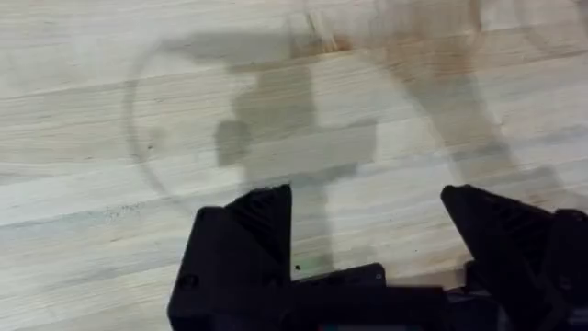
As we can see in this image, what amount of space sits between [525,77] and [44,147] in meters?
0.588

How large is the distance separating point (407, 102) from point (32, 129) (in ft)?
1.420

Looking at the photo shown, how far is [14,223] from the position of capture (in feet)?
1.272

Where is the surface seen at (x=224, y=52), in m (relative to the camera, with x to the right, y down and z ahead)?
(-0.074, -0.129, 0.373)

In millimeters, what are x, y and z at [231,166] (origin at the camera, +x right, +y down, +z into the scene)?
(-72, -2, 408)

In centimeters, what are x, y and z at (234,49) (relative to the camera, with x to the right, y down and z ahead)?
(-6.3, -13.3, 37.3)

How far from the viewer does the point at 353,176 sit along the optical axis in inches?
17.07

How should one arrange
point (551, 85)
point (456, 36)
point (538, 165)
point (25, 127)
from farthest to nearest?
point (538, 165) > point (551, 85) > point (456, 36) > point (25, 127)

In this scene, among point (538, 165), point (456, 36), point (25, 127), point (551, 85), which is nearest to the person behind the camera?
point (25, 127)

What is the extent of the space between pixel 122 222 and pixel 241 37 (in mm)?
260

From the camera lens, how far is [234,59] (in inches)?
14.81

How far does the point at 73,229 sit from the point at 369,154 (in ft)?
1.223

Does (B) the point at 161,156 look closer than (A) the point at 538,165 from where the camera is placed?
Yes

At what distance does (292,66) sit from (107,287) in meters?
0.358

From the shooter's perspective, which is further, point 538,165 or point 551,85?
point 538,165

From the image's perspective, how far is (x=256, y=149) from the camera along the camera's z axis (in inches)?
16.00

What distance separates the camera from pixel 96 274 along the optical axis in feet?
1.371

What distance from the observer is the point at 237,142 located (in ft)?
1.314

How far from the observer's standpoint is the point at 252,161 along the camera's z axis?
1.342ft

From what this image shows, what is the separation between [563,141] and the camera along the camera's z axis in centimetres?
46.6

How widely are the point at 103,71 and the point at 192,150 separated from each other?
124 millimetres

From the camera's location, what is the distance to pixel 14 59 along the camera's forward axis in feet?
1.134

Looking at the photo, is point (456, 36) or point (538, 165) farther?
point (538, 165)
